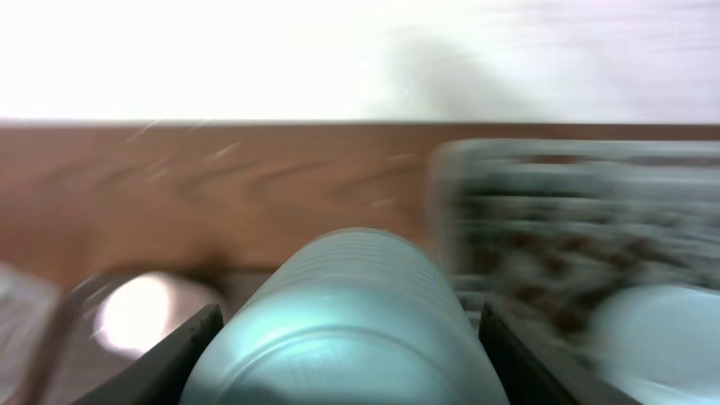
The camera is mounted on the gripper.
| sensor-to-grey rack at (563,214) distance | 0.373 metres |
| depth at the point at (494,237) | 0.370 metres |
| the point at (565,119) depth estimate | 0.431 metres |
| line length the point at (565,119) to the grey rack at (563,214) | 0.129 metres |
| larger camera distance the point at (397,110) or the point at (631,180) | the point at (397,110) |
